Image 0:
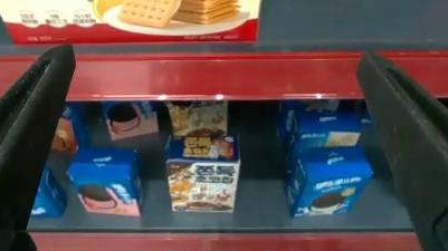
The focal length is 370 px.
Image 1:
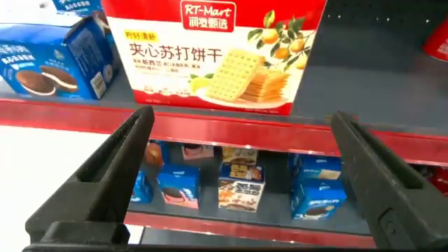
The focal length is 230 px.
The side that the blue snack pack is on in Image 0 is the right.
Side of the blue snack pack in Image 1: right.
